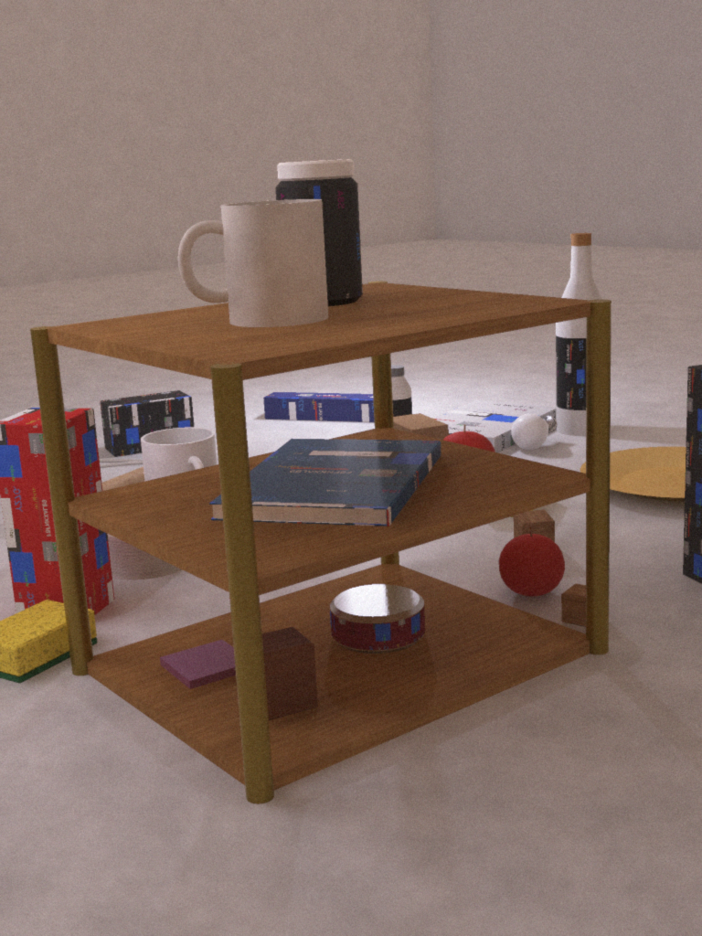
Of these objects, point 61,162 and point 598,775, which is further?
point 61,162

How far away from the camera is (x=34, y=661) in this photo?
1.04m

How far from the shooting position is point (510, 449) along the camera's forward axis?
172.9cm

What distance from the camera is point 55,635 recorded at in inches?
41.57

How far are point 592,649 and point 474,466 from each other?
0.624 feet

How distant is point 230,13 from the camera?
193.36 inches

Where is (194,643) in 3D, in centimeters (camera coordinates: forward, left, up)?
(106.5, 14.3, -15.9)

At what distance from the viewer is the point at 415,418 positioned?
5.630 ft

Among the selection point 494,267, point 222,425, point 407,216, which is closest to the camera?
point 222,425

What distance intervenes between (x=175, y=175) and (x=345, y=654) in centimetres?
417.3

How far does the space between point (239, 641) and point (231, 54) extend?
4.58 m

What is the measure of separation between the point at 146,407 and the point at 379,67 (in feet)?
13.24

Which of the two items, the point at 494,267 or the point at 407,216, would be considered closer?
the point at 494,267

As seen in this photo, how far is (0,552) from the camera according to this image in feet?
4.54

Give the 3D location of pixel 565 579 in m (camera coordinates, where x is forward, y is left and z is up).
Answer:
(1.203, -0.220, -0.115)

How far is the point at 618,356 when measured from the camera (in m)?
2.42

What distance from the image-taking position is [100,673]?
3.332ft

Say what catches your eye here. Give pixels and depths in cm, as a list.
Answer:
- box [319,407]: 197.0 cm
